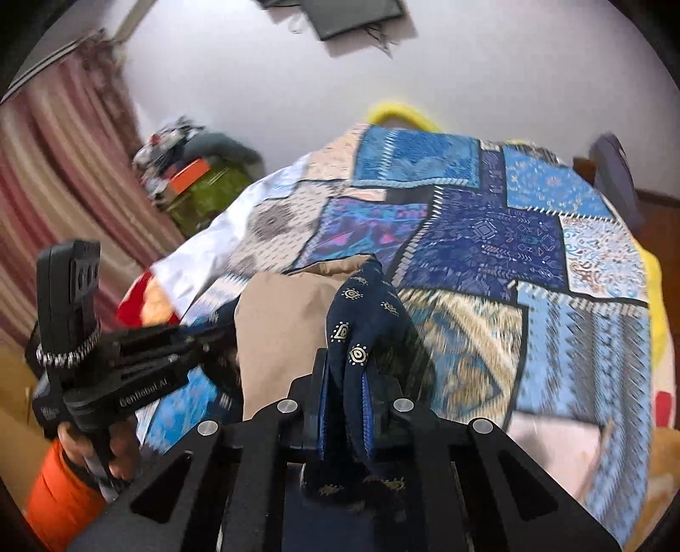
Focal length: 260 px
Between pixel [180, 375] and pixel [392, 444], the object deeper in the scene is pixel [180, 375].
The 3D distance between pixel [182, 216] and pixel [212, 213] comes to 277 millimetres.
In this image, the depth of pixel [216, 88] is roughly 1085 millimetres.
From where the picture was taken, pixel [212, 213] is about 1353 millimetres away.
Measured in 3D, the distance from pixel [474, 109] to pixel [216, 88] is 1422 millimetres.
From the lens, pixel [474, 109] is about 887 millimetres away.
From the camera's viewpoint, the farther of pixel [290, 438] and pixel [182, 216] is pixel [182, 216].
